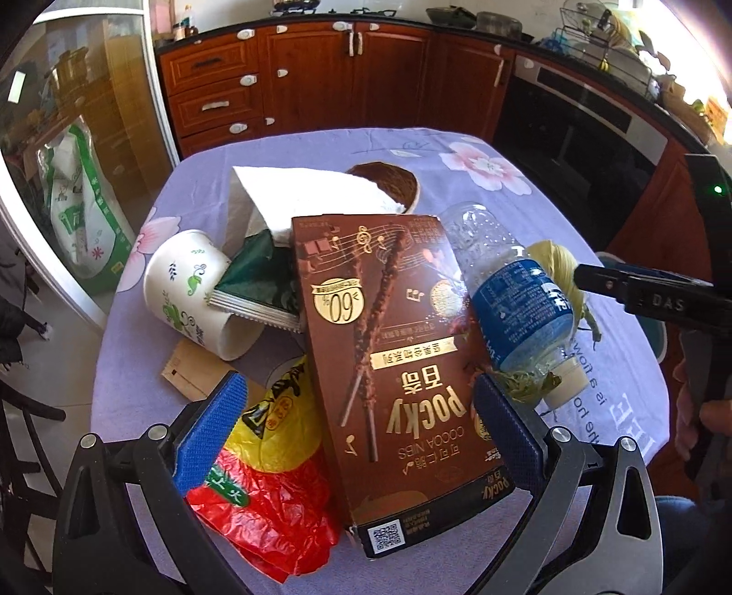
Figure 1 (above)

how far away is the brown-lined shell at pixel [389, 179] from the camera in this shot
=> 26.7 centimeters or so.
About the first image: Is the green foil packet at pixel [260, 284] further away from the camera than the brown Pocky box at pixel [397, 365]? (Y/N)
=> Y
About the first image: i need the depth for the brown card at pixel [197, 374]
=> The brown card at pixel [197, 374] sits about 16.9 centimeters away.
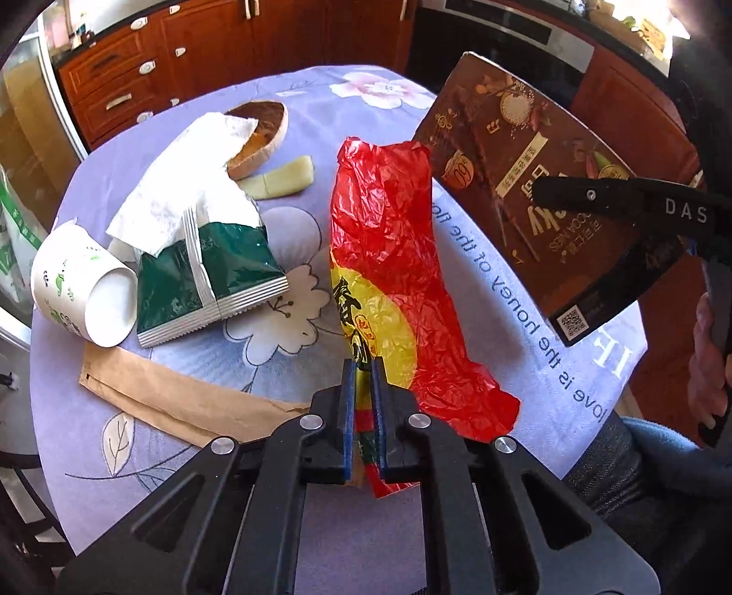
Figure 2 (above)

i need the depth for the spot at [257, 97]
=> It's 30.9 centimeters away.
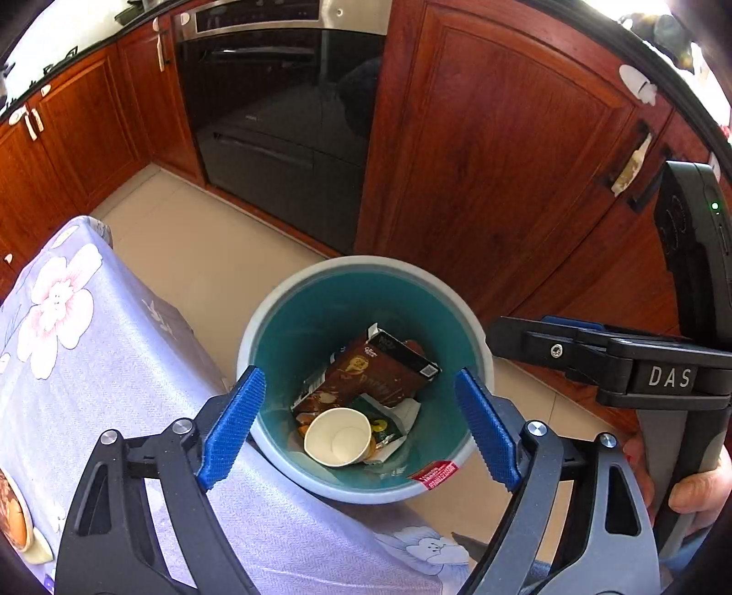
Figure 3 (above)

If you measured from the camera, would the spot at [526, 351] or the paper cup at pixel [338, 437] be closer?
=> I'd say the spot at [526, 351].
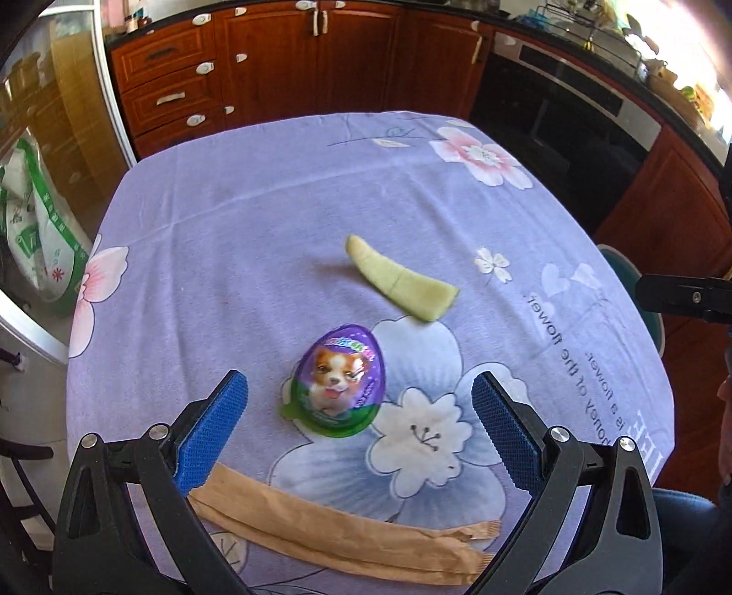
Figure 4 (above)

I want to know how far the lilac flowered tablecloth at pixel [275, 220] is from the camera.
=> Maybe 23.0 centimeters.
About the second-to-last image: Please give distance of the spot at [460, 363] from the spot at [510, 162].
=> Somewhere around 27.3 centimeters.
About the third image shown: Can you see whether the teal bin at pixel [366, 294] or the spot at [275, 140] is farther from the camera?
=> The spot at [275, 140] is farther.
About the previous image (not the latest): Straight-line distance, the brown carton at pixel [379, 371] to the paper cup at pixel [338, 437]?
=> My estimate is 9.4 centimeters.
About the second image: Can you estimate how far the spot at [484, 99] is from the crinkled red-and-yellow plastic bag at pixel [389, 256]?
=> Estimated: 12.7 centimeters.
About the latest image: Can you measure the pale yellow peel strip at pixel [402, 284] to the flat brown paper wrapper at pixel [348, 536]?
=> It's about 16.6 centimeters.
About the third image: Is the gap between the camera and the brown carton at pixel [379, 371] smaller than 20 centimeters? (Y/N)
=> N
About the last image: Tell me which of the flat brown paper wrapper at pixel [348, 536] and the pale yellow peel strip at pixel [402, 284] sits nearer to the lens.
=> The flat brown paper wrapper is closer.
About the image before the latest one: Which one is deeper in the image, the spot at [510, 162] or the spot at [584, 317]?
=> Looks like the spot at [584, 317].
